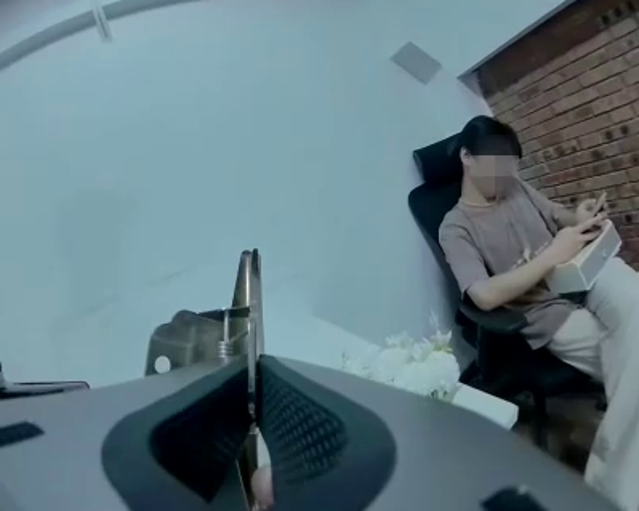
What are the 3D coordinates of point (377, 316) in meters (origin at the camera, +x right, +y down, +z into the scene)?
(0.215, 0.222, 0.904)

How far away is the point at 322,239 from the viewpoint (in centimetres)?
81.7

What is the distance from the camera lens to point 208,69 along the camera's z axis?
65.9 centimetres

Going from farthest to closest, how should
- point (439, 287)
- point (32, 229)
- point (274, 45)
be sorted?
1. point (439, 287)
2. point (274, 45)
3. point (32, 229)

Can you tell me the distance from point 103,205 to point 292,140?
0.656 m

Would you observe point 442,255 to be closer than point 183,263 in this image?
No

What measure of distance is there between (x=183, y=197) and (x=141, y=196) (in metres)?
0.129

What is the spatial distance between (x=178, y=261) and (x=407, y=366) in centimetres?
61.8

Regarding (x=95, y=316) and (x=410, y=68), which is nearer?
(x=95, y=316)

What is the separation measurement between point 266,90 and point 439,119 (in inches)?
36.24

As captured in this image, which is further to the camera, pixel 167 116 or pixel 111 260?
pixel 167 116

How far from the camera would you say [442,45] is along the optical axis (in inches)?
37.49

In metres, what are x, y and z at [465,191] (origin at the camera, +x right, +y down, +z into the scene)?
(0.539, -0.221, 0.846)

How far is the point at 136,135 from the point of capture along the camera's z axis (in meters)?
0.557

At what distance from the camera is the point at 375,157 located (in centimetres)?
93.6

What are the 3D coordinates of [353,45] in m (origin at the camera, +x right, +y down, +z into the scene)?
(0.216, -0.987, 0.950)

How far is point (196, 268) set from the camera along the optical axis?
638 mm

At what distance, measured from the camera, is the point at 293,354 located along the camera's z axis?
63.2cm

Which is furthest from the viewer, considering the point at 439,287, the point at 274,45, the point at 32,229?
the point at 439,287

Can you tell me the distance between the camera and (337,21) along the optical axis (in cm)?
92.9

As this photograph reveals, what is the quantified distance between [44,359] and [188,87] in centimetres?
103.3

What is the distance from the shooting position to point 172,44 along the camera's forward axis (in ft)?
1.955

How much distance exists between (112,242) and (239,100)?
63.3 cm
